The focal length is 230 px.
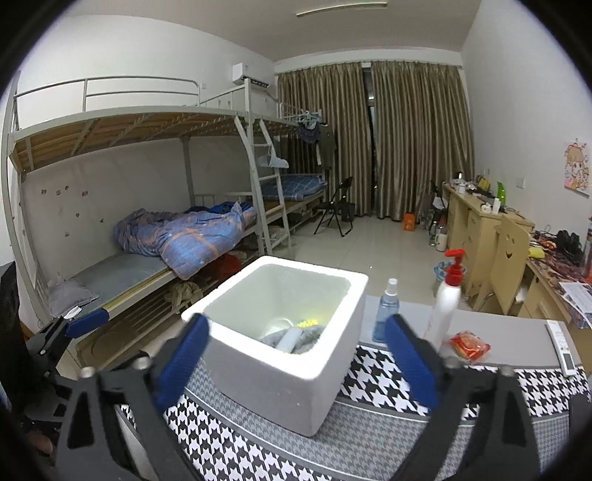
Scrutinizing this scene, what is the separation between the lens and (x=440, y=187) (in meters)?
2.971

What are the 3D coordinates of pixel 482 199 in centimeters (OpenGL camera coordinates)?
(187.8, 53.3, -167.3)

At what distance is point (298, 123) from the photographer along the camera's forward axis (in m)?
2.594

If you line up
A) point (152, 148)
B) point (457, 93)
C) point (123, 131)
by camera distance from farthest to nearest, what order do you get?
1. point (457, 93)
2. point (152, 148)
3. point (123, 131)

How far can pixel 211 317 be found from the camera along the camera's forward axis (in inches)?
10.26

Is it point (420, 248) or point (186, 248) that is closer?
point (186, 248)

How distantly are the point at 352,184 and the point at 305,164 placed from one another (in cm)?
91.2

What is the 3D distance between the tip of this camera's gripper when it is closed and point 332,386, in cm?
16.4

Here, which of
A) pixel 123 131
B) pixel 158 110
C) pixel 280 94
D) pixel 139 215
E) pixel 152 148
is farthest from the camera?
pixel 280 94

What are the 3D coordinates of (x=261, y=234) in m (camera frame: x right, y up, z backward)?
(-0.340, 0.171, -2.190)

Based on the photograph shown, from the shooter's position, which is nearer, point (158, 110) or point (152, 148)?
point (158, 110)

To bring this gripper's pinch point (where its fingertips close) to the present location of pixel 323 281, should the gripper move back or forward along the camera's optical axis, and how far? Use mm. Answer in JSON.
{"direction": "forward", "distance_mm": 186}

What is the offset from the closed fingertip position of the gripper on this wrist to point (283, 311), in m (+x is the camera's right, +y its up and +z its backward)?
(-0.022, -0.064, -0.245)

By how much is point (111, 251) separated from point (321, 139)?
122.52 inches

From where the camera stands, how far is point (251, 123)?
5.765 feet

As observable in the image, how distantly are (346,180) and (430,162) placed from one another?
1569mm

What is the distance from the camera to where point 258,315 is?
34.7 cm

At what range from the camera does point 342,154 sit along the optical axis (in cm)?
350.0

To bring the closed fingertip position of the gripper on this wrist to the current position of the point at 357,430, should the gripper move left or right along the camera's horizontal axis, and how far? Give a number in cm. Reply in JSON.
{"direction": "right", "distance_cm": 8.1}

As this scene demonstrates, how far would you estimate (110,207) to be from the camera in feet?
5.092

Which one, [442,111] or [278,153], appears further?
[278,153]

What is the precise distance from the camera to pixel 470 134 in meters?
2.361

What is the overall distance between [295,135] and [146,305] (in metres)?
3.523

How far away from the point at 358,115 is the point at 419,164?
1.246 m

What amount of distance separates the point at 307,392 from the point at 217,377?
0.161m

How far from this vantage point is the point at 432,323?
295 mm

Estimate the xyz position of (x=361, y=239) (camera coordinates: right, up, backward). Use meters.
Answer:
(0.831, 0.153, -2.809)
